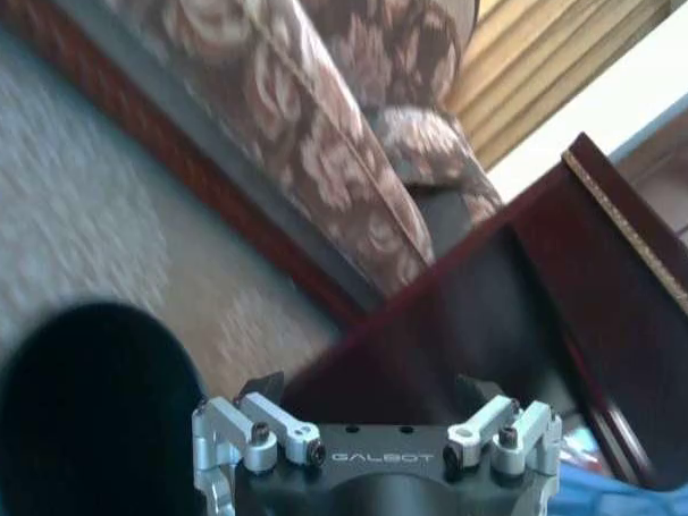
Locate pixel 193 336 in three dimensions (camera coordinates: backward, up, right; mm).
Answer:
(-835, -132, -339)

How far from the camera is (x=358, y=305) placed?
4.368ft

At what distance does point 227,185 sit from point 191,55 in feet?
0.969

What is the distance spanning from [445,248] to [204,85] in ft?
2.948

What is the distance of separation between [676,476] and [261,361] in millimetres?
840

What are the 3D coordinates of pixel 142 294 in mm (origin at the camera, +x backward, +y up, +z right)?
(-768, -56, -416)

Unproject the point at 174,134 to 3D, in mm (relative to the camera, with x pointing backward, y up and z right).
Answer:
(-831, 207, -379)

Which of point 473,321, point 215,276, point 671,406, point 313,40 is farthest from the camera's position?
point 215,276

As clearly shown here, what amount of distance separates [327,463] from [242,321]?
914 mm

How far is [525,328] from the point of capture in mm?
615

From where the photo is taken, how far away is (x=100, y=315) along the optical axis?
41.3 cm

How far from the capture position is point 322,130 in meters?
0.838

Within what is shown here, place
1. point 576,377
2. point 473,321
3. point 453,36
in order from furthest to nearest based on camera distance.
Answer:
point 453,36 → point 473,321 → point 576,377

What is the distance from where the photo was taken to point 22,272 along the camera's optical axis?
59.3 cm

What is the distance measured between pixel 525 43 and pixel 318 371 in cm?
281.6

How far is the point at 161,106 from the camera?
79.9 centimetres

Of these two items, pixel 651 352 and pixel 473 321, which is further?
pixel 473 321

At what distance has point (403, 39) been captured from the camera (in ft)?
4.811

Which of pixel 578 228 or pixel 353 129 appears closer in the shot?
pixel 578 228

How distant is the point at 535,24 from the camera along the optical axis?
8.834ft

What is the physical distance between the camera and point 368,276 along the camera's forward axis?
1.105 m

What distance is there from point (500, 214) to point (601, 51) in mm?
3086

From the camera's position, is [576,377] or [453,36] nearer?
[576,377]
